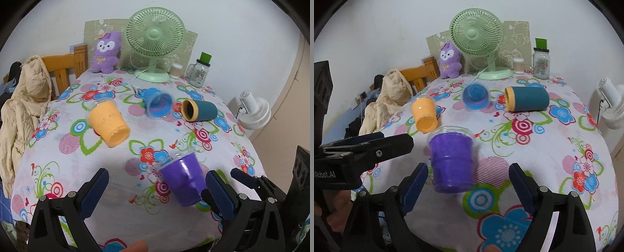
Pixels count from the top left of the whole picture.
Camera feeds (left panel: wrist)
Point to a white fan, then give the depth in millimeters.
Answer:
(253, 112), 607 millimeters

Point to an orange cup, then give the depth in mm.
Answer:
(108, 124), 202 mm

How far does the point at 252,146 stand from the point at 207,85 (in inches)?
17.75

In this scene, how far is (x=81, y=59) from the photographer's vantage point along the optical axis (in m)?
0.439

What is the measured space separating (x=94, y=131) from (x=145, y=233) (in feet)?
0.766

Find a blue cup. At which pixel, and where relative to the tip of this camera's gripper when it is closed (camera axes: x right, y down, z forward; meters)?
(159, 105), offset (0.009, -0.126, 0.220)

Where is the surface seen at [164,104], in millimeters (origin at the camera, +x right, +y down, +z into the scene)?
(25, -90, 337)

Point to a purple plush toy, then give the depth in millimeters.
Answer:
(105, 54), 415 millimeters

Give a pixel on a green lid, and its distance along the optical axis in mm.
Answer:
(205,58), 440 mm

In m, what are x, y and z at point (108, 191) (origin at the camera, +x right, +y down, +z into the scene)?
(-0.079, 0.095, 0.172)

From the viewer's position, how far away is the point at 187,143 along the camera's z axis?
0.280m

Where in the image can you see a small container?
(176, 70)

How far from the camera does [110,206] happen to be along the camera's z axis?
0.512 feet

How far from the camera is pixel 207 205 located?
184mm

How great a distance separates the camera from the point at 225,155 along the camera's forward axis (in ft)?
0.910

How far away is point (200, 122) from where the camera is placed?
1.154 feet

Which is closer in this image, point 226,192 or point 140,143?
point 226,192

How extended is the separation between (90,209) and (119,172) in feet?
0.448

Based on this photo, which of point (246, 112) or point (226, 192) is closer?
point (226, 192)

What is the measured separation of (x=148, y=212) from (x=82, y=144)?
18.6 cm

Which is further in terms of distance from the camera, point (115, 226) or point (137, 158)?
point (137, 158)

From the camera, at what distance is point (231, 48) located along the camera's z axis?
0.474 meters

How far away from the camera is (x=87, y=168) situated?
19.0 centimetres
